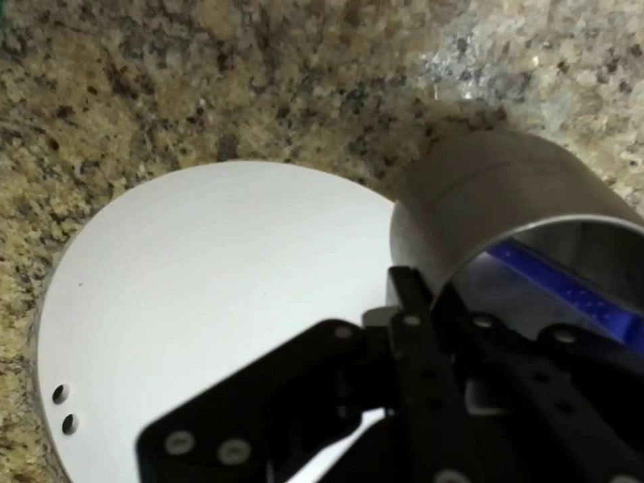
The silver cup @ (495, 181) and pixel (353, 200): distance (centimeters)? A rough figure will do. 11 centimeters
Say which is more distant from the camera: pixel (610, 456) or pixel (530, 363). pixel (530, 363)
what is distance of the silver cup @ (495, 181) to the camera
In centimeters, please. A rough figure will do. 16 centimeters
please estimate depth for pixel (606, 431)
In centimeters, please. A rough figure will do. 8 centimeters
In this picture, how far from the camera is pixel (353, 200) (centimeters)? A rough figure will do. 26 centimeters
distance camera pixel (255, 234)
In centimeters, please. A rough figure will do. 28 centimeters
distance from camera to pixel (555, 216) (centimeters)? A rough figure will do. 14 centimeters
